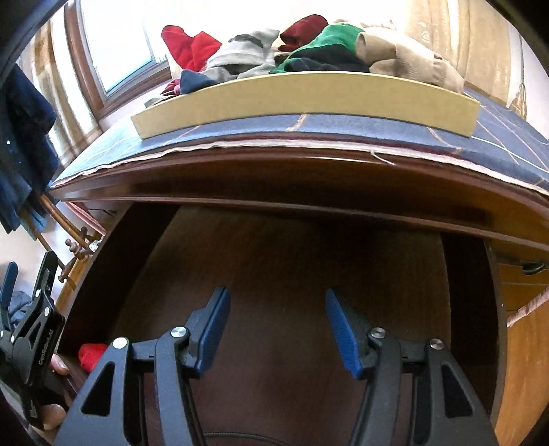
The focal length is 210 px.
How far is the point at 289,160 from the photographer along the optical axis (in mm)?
103

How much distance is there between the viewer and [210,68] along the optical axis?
139 millimetres

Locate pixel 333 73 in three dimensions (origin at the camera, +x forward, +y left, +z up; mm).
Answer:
(99, -35, 101)

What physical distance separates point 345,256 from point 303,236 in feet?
0.18

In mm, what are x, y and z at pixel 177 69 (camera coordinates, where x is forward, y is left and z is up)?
(533, 370, 620)

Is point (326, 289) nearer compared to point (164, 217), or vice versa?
point (326, 289)

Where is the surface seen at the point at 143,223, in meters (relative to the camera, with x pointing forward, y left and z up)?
(0.255, 0.188, 0.018)

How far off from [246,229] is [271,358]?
6.48 inches

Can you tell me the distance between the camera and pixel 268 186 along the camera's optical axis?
128 millimetres

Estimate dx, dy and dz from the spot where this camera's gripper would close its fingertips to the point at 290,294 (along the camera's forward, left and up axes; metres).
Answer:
(0.082, -0.012, -0.024)

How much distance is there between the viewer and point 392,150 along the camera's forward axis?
0.280 feet

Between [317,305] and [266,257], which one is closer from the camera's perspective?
[317,305]

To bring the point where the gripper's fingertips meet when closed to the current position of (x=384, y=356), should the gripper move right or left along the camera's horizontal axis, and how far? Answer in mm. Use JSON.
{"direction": "right", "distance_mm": 38}

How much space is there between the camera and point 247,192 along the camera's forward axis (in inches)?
5.53

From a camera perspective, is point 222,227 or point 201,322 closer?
point 201,322

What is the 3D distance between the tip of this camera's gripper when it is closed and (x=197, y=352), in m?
0.07

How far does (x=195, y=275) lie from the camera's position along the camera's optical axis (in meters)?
0.24

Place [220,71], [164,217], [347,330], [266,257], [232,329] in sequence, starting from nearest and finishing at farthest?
[347,330] < [220,71] < [232,329] < [266,257] < [164,217]

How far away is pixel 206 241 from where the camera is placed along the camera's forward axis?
0.27 metres

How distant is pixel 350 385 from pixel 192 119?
269mm

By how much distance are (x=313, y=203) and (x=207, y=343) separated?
0.10 m

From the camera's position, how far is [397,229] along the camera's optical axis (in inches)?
9.36

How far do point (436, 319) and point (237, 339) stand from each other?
0.21 metres

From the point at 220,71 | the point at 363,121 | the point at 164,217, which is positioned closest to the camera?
the point at 363,121

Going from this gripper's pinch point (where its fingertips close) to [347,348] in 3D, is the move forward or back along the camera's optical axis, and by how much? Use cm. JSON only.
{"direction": "back", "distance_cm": 5.3}

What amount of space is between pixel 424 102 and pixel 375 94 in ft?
0.12

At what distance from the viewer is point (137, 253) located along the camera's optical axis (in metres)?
0.25
